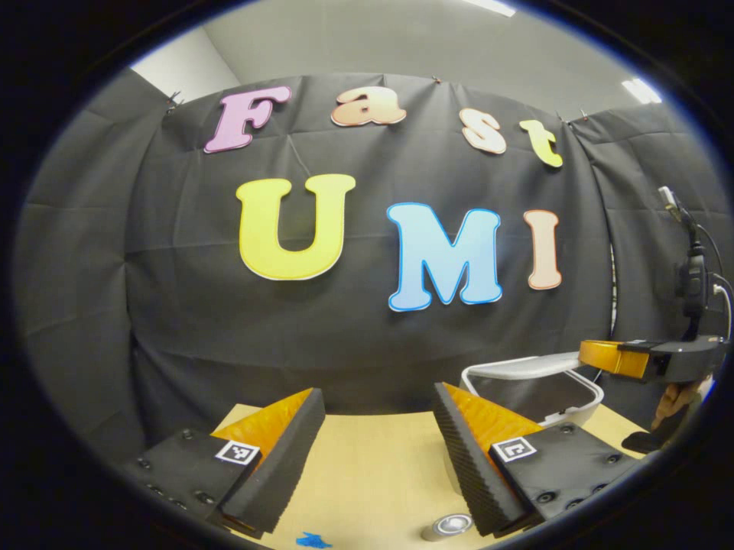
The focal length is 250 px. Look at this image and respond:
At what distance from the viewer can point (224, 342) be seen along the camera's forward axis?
0.677 m

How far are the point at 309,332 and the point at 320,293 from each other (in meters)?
0.135

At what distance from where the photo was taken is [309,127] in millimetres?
679

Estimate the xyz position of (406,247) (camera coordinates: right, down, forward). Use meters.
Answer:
(0.111, -0.090, 0.682)

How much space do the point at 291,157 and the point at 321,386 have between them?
0.826m

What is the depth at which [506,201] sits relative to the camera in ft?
2.259

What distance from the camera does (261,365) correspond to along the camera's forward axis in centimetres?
67.8

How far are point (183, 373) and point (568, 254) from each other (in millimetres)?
1560

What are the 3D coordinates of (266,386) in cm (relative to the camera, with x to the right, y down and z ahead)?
(-33.3, 41.1, 67.9)

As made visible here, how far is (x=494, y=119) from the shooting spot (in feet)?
2.245

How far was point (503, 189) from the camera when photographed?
68.8 centimetres

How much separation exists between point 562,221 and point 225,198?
1.203m

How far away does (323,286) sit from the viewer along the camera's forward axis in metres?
0.681

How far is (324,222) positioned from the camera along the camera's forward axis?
2.215 feet

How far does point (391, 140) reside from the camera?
0.683 metres

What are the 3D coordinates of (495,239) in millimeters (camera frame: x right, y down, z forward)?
(400, -129, 687)

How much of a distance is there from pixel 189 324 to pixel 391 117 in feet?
3.508

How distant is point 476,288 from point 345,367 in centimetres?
47.9
